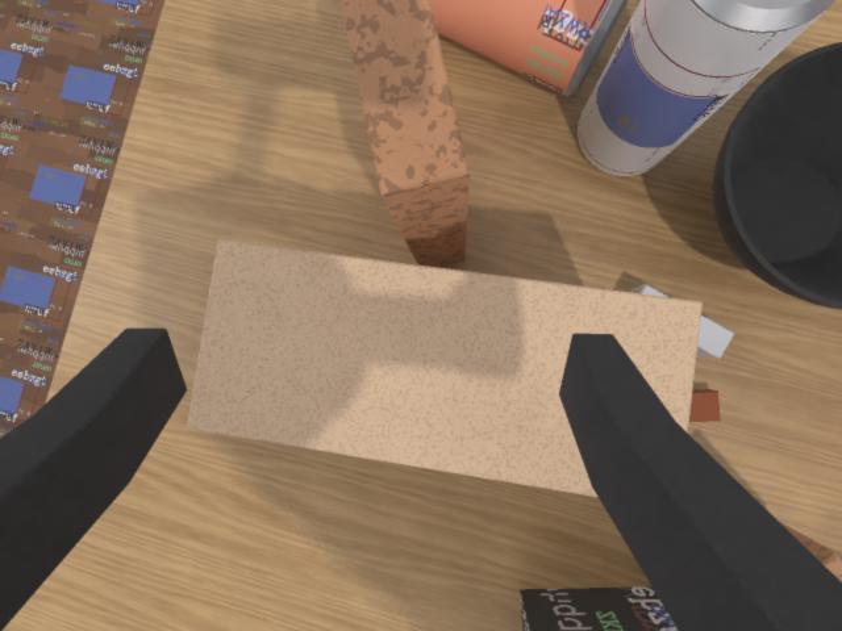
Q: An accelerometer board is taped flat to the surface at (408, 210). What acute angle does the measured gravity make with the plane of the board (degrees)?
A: Around 0 degrees
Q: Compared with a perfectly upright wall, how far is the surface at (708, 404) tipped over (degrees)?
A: Around 90 degrees
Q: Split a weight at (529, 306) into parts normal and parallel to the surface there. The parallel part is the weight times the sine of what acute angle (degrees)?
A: Around 0 degrees
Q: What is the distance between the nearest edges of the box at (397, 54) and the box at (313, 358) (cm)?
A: Around 1.5 cm
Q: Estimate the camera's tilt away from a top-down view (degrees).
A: Around 6 degrees
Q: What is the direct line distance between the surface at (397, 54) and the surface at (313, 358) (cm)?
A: Around 10.0 cm
